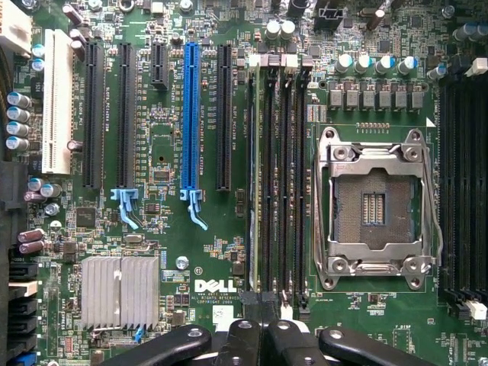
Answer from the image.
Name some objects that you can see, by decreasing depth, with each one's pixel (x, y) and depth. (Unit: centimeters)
- cylindrical capacitor: [468, 30], 19.1 cm
- black expansion slot: [224, 111], 18.9 cm
- cylindrical capacitor: [408, 64], 18.8 cm
- cylindrical capacitor: [385, 63], 18.8 cm
- cylindrical capacitor: [364, 62], 18.7 cm
- cylindrical capacitor: [37, 234], 18.6 cm
- cylindrical capacitor: [272, 29], 18.6 cm
- cylindrical capacitor: [287, 28], 18.6 cm
- cylindrical capacitor: [377, 18], 18.5 cm
- black expansion slot: [94, 94], 18.4 cm
- black expansion slot: [126, 54], 18.4 cm
- cylindrical capacitor: [19, 100], 18.4 cm
- cylindrical capacitor: [33, 247], 18.3 cm
- cylindrical capacitor: [14, 128], 18.3 cm
- cylindrical capacitor: [49, 191], 18.2 cm
- cylindrical capacitor: [12, 142], 18.2 cm
- blue expansion slot: [190, 192], 18.0 cm
- white expansion slot: [57, 113], 18.0 cm
- cylindrical capacitor: [30, 197], 17.8 cm

